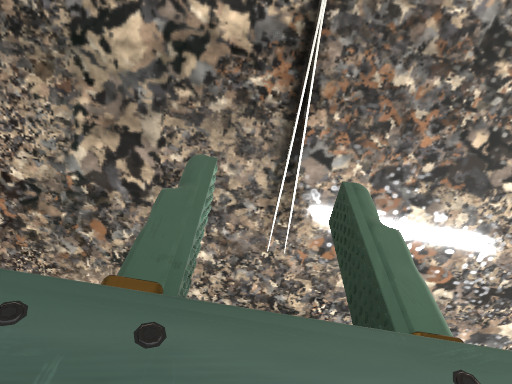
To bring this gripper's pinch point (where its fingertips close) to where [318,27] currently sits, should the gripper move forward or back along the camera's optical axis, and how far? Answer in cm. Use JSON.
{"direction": "forward", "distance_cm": 2.7}

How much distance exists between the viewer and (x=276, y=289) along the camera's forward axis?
275 mm

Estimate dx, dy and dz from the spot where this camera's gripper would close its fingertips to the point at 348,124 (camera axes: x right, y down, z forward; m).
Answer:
(0.044, -0.037, 0.059)

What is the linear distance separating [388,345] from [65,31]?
0.207 metres

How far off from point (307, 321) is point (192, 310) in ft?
0.065

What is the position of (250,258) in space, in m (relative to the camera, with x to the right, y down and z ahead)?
(-0.004, 0.046, 0.262)

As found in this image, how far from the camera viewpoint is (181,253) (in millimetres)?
94

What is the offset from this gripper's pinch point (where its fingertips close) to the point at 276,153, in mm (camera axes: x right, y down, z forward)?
(4, -22, 70)

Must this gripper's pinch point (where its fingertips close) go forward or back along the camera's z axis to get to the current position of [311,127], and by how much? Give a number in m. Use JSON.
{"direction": "forward", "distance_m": 0.061}

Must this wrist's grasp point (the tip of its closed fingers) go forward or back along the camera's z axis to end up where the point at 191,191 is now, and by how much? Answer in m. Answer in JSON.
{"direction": "back", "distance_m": 0.034}

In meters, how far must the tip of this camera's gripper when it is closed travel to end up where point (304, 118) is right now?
0.068

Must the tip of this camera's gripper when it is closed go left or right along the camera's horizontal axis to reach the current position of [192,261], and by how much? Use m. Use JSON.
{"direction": "left", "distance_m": 0.025}

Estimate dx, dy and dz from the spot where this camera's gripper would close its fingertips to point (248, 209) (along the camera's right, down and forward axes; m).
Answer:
(-0.012, 0.012, 0.090)

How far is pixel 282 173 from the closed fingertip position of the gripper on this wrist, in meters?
0.075

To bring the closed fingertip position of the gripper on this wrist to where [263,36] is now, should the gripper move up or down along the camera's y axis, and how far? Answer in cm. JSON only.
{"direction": "up", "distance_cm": 7.7}

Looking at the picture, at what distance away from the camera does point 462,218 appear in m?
0.238

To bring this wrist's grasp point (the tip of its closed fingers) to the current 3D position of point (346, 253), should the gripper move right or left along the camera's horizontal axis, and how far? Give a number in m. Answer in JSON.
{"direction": "right", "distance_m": 0.023}

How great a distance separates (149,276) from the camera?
0.084 m

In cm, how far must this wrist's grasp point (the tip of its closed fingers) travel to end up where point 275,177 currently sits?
7.8

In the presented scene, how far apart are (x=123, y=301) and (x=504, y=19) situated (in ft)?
0.689
